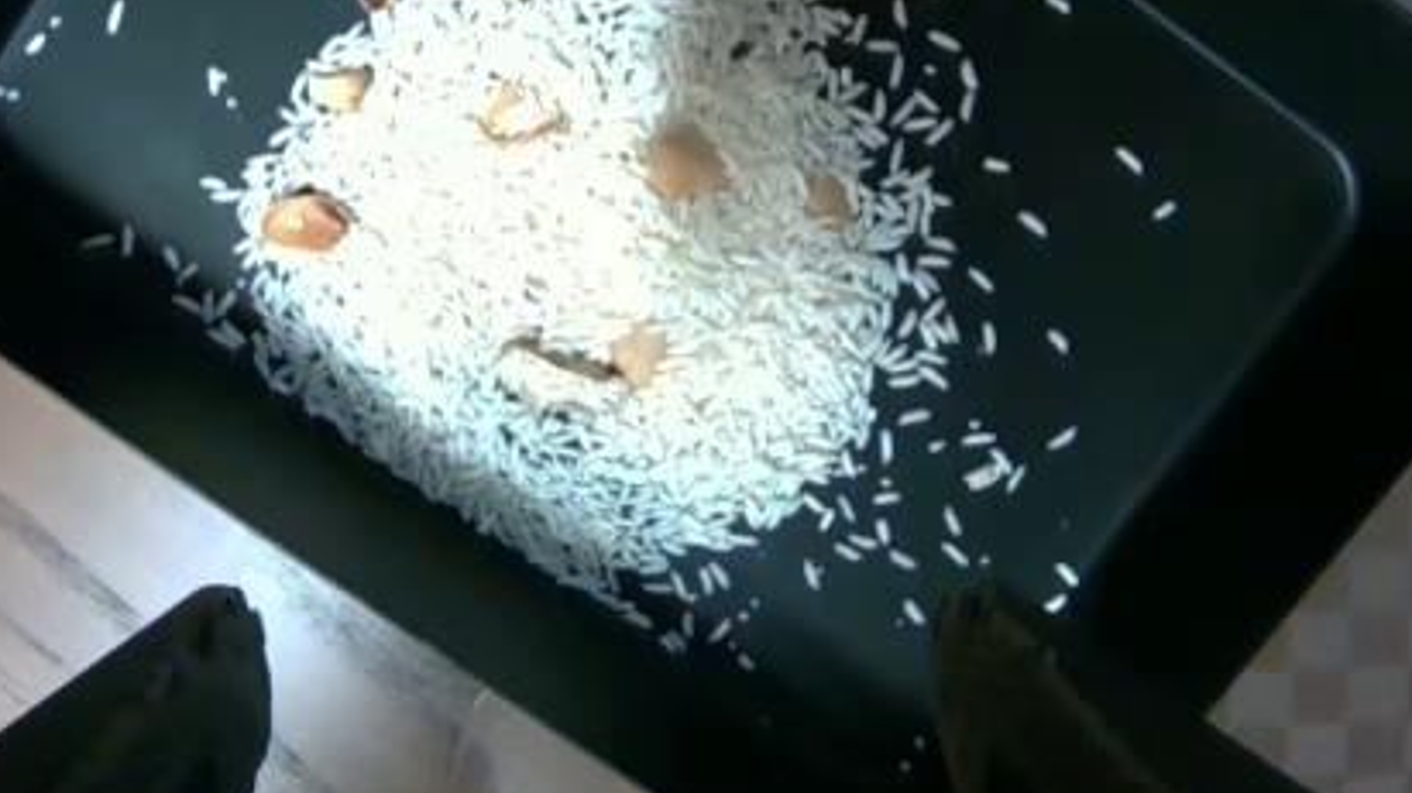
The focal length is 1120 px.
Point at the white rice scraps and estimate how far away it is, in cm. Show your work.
Pixel: (620, 283)
Edges: (348, 31), (873, 418)
Size in the image = √((873 - 348)² + (418 - 31)²) = 652 px
Physical size ≈ 13.5 cm
Depth = focal length · physical size / size in the image = 1120 · 13.5 / 652 = 23.2 cm
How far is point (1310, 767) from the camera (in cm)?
24.3
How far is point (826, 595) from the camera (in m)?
0.240
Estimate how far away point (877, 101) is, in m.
0.227
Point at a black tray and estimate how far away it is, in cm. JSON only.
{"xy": [1345, 348], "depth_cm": 22.0}
